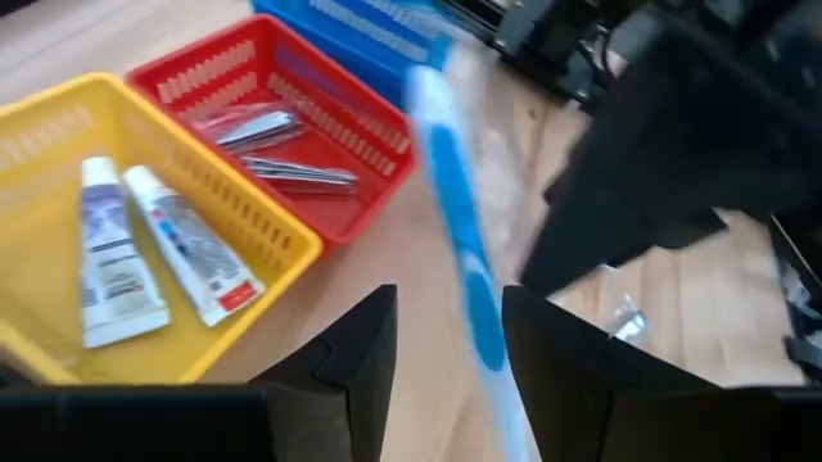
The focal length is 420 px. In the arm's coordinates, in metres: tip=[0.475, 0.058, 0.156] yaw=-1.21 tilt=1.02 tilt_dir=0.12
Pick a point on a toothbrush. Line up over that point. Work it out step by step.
Toothbrush: at (450, 132)
Spot straight below the gripper: (329, 423)
Error right in the picture ~ -0.009 m (measured in the arm's xy plane; from this camera angle, the point appears right of the landing spot)
Error up in the picture ~ 0.042 m
Picture right, in the arm's axes = (cos(yaw), sin(yaw)) = (cos(-1.21), sin(-1.21)) = (0.353, -0.936)
Picture up, in the arm's axes = (-sin(yaw), cos(yaw)) = (0.936, 0.353)
Move = error right * picture right + error up * picture up = -0.009 * (0.353, -0.936) + 0.042 * (0.936, 0.353) = (0.036, 0.023) m
Target = tip + move = (0.475, 0.058) + (0.036, 0.023) = (0.511, 0.081) m
Length of the move = sqrt(0.036**2 + 0.023**2) = 0.043 m
Lined up already (within 0.02 m)? 0.043 >= 0.02, so no
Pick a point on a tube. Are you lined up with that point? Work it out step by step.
Tube: at (221, 284)
Spot straight below the gripper: (329, 423)
Error right in the picture ~ -0.072 m
Error up in the picture ~ 0.065 m
Picture right, in the arm's axes = (cos(yaw), sin(yaw)) = (cos(-1.21), sin(-1.21)) = (0.353, -0.936)
Picture up, in the arm's axes = (-sin(yaw), cos(yaw)) = (0.936, 0.353)
Move = error right * picture right + error up * picture up = -0.072 * (0.353, -0.936) + 0.065 * (0.936, 0.353) = (0.035, 0.090) m
Target = tip + move = (0.475, 0.058) + (0.035, 0.090) = (0.510, 0.148) m
Length of the move = sqrt(0.035**2 + 0.090**2) = 0.097 m
Lined up (within 0.02 m)? 0.097 >= 0.02, so no
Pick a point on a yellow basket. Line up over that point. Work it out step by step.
Yellow basket: at (86, 119)
Spot straight below the gripper: (329, 423)
Error right in the picture ~ -0.158 m
Error up in the picture ~ 0.130 m
Picture right, in the arm's axes = (cos(yaw), sin(yaw)) = (cos(-1.21), sin(-1.21)) = (0.353, -0.936)
Picture up, in the arm's axes = (-sin(yaw), cos(yaw)) = (0.936, 0.353)
Move = error right * picture right + error up * picture up = -0.158 * (0.353, -0.936) + 0.130 * (0.936, 0.353) = (0.066, 0.194) m
Target = tip + move = (0.475, 0.058) + (0.066, 0.194) = (0.541, 0.252) m
Length of the move = sqrt(0.066**2 + 0.194**2) = 0.205 m
Lined up already (within 0.02 m)? 0.205 >= 0.02, so no
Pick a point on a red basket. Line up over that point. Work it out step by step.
Red basket: at (252, 64)
Spot straight below the gripper: (329, 423)
Error right in the picture ~ -0.092 m
Error up in the picture ~ 0.223 m
Picture right, in the arm's axes = (cos(yaw), sin(yaw)) = (cos(-1.21), sin(-1.21)) = (0.353, -0.936)
Picture up, in the arm's axes = (-sin(yaw), cos(yaw)) = (0.936, 0.353)
Move = error right * picture right + error up * picture up = -0.092 * (0.353, -0.936) + 0.223 * (0.936, 0.353) = (0.176, 0.165) m
Target = tip + move = (0.475, 0.058) + (0.176, 0.165) = (0.651, 0.223) m
Length of the move = sqrt(0.176**2 + 0.165**2) = 0.241 m
Lined up already (within 0.02 m)? 0.241 >= 0.02, so no
